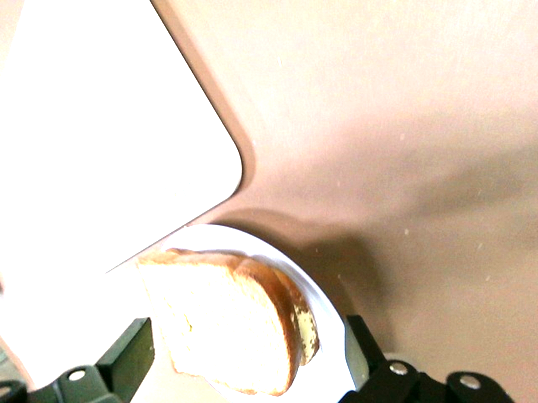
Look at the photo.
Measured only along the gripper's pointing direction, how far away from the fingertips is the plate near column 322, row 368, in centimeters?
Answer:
9.7
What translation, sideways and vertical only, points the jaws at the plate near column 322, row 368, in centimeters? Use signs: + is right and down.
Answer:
+5.5, +9.2
